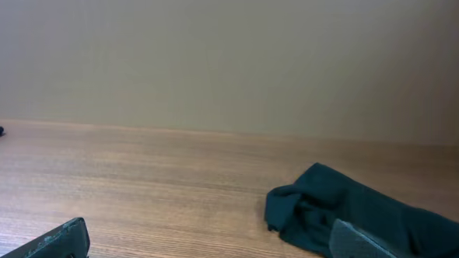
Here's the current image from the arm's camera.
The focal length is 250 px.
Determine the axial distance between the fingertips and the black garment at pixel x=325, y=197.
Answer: 8.1 inches
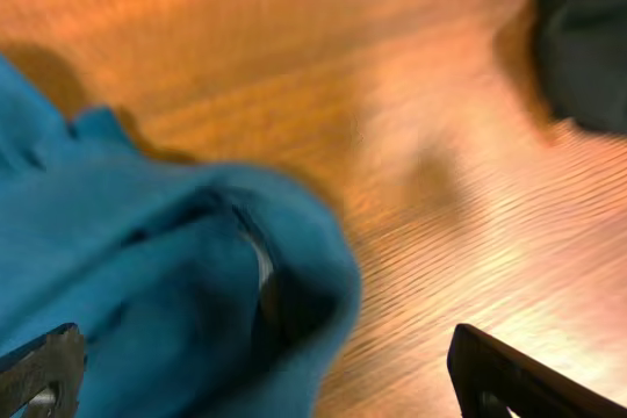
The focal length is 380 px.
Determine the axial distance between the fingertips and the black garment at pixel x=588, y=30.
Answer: 6.1 inches
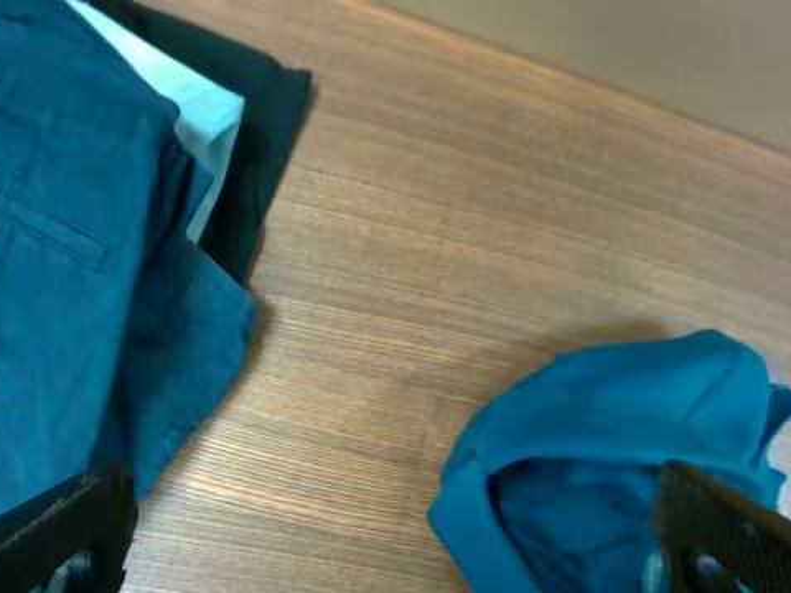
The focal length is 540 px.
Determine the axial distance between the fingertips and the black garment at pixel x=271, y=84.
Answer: 13.1 inches
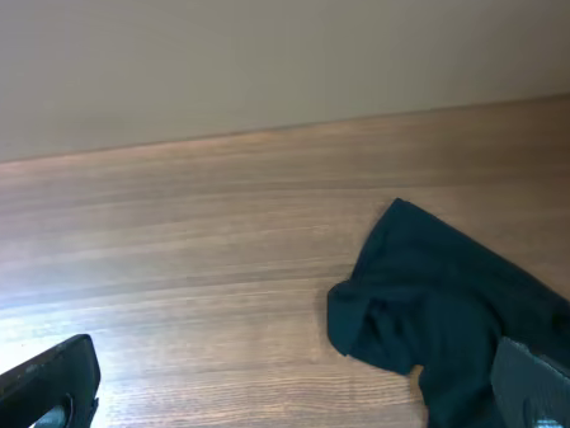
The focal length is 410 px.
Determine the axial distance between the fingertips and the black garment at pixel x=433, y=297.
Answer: 10.7 inches
